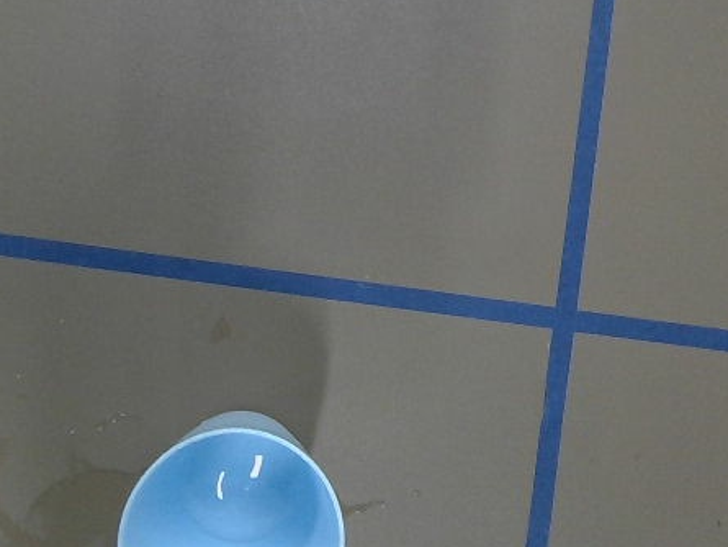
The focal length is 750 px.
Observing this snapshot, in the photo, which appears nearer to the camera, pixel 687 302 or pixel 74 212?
pixel 74 212

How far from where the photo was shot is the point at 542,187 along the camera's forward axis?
0.352m

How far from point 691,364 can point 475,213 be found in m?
0.122

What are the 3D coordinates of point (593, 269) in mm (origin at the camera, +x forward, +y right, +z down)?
(357, 105, -2)

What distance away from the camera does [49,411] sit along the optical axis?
1.077ft

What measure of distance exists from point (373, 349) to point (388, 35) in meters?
0.143

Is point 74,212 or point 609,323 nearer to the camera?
point 74,212

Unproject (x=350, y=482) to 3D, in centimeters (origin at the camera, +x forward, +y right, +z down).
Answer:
(34.7, -0.6, 9.4)

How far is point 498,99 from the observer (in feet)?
1.144

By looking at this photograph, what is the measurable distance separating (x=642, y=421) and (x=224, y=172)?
0.222 m

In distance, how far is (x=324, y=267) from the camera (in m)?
0.341

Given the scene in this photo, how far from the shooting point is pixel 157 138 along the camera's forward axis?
0.330 metres

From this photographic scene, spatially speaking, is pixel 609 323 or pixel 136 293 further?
pixel 609 323

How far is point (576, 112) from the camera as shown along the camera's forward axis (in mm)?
353

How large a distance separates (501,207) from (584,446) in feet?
0.378

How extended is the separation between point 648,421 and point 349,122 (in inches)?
7.63

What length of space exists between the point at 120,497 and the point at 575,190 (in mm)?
247

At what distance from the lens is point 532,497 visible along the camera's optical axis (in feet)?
1.170

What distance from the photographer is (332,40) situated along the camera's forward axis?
1.109 feet

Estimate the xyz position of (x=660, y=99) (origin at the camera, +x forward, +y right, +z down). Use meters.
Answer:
(0.358, 0.137, -0.081)

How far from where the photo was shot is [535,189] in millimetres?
352
